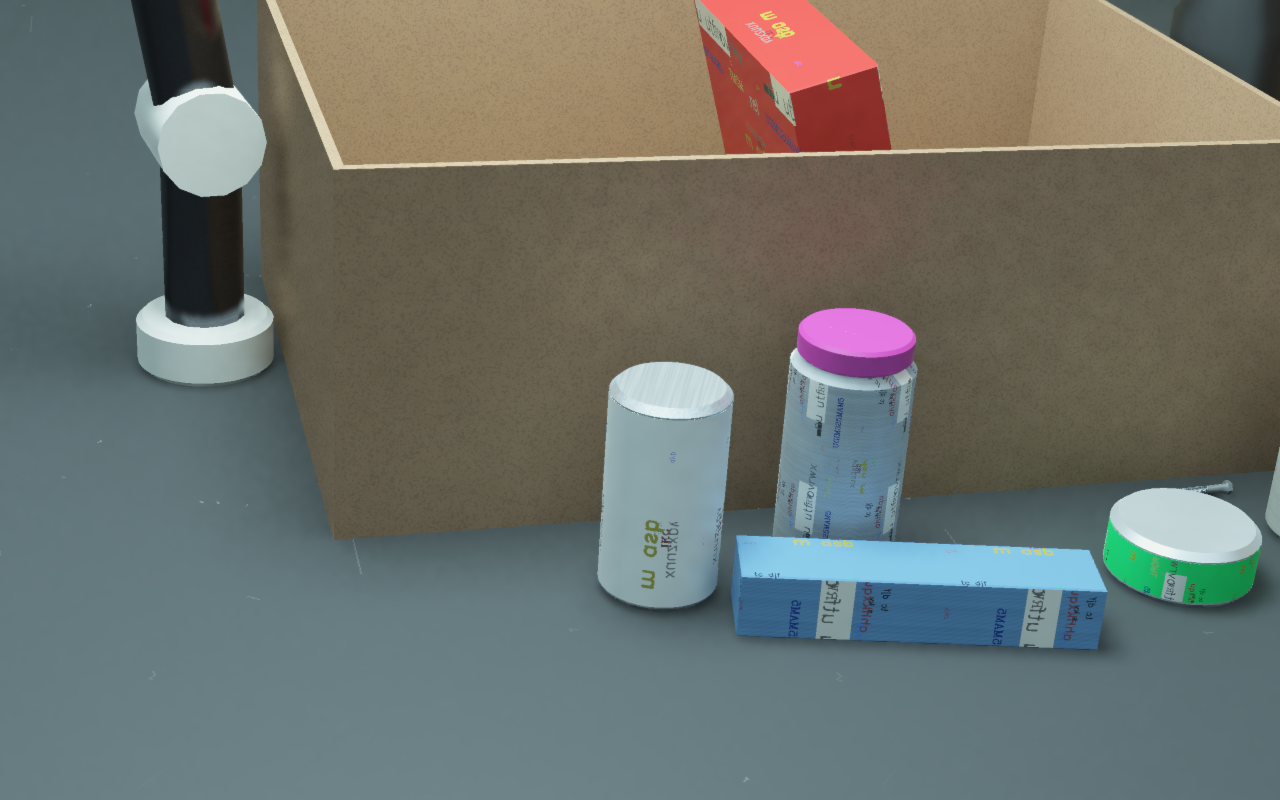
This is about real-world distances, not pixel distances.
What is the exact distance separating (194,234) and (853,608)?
497 mm

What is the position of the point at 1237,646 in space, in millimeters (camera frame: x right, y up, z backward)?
(324, -134, -1140)

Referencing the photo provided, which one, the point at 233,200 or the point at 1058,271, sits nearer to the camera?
the point at 1058,271

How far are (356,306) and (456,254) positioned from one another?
6.0cm

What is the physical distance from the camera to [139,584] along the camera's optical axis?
44.41 inches

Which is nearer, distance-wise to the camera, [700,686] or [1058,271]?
[700,686]

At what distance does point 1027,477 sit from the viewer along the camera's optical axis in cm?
129.2

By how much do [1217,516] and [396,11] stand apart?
0.66 metres

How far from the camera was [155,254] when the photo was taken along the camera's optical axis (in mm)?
1553

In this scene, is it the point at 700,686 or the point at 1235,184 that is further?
the point at 1235,184

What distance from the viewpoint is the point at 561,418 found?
1.19 m

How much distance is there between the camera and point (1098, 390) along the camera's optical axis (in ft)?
4.19

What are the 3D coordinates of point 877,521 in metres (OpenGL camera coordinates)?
(0.131, -0.067, -1.157)

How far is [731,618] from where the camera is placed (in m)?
1.13

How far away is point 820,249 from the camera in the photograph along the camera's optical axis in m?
1.19

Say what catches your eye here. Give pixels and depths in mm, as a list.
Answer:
- box (916, 593): 1109 mm

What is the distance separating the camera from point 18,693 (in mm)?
1028

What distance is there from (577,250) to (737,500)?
19.4 cm
